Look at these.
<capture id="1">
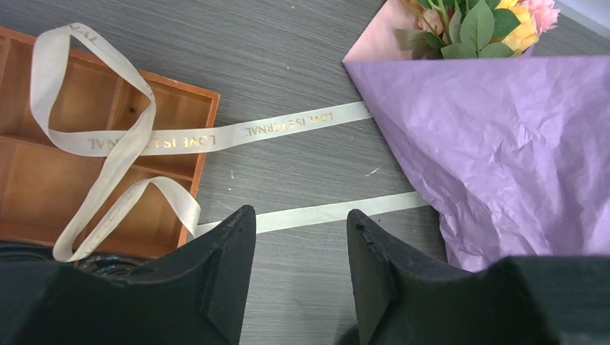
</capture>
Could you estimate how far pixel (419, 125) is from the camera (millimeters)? 368
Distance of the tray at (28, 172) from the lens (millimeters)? 300
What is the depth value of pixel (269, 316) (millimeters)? 398
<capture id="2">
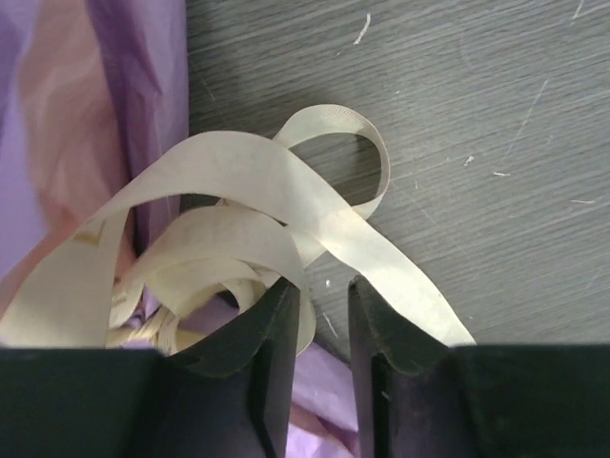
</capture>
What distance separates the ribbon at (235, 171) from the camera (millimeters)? 147
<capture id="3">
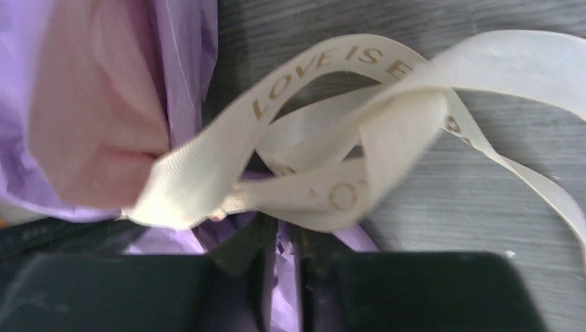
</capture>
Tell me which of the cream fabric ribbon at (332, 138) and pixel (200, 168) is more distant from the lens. cream fabric ribbon at (332, 138)
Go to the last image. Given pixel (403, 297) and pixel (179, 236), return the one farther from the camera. pixel (179, 236)
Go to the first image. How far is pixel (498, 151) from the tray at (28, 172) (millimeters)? 486
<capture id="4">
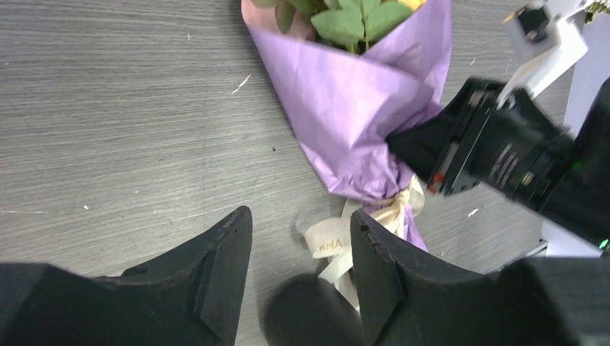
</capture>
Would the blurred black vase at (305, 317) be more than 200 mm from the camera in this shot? yes
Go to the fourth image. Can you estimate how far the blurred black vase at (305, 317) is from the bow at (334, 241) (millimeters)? 84
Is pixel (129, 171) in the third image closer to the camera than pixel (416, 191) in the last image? yes
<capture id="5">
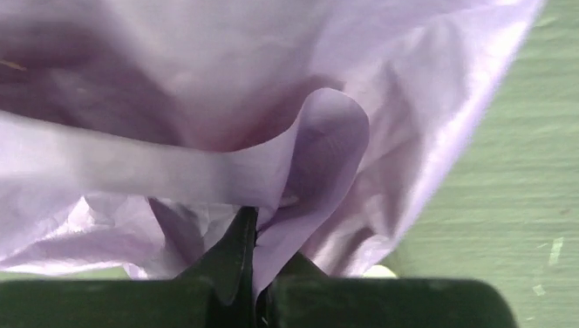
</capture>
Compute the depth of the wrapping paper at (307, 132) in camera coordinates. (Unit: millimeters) 148
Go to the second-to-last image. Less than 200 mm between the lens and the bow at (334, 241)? no
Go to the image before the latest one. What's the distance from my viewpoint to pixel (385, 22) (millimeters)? 248
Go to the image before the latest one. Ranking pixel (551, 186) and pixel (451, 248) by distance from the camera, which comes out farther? pixel (451, 248)
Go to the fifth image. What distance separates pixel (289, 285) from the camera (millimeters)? 35
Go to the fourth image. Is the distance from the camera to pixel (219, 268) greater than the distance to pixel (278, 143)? no
